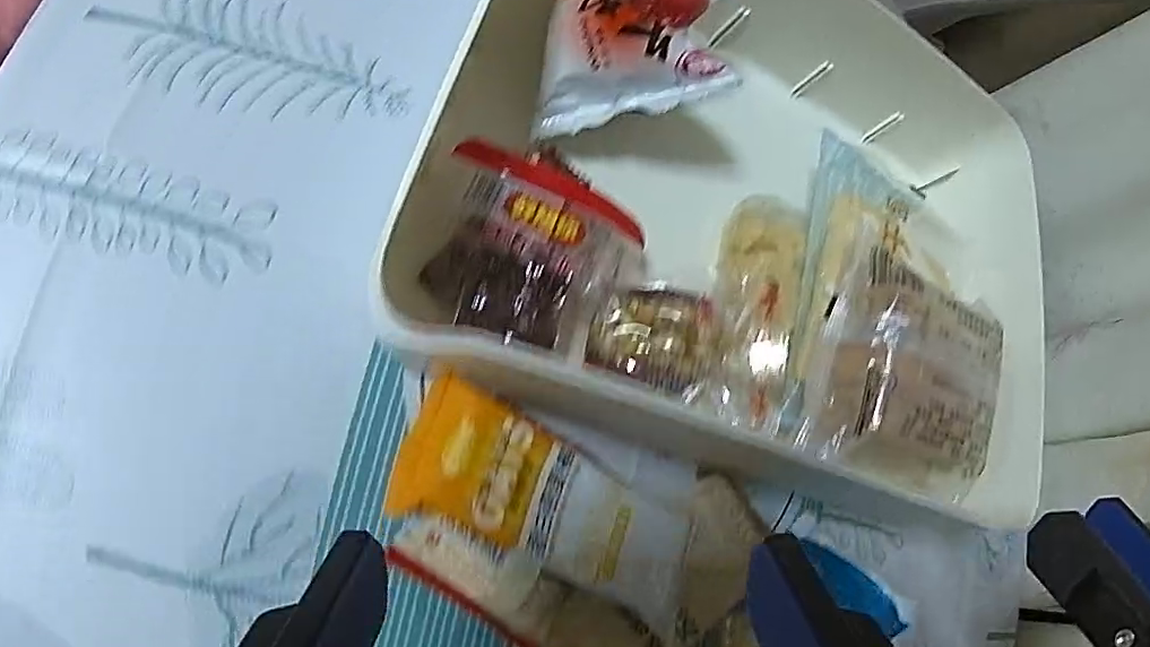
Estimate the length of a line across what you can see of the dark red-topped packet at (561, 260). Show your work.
Physical size ≈ 7.7 cm
Edge pixels: (450, 227), (633, 282)
Size in the image = sqrt((633 - 450)^2 + (282 - 227)^2) = 191 px
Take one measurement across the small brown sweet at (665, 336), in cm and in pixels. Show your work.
Physical size ≈ 4.8 cm
Edge pixels: (603, 314), (711, 354)
Size in the image = sqrt((711 - 603)^2 + (354 - 314)^2) = 115 px
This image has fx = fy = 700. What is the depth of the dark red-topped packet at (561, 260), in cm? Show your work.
Distance from the camera = focal length * physical size / size in the image = 700 * 7.7 / 191 = 28.2 cm
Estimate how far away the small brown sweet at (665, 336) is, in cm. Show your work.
Distance from the camera = focal length * physical size / size in the image = 700 * 4.8 / 115 = 29.2 cm
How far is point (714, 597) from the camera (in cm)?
29.0
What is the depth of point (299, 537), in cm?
24.2
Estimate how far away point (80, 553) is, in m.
0.207
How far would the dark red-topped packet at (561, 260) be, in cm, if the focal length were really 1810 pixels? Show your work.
Distance from the camera = focal length * physical size / size in the image = 1810 * 7.7 / 191 = 73.0 cm
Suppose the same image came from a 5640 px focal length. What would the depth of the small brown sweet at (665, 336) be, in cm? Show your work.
Distance from the camera = focal length * physical size / size in the image = 5640 * 4.8 / 115 = 235.4 cm
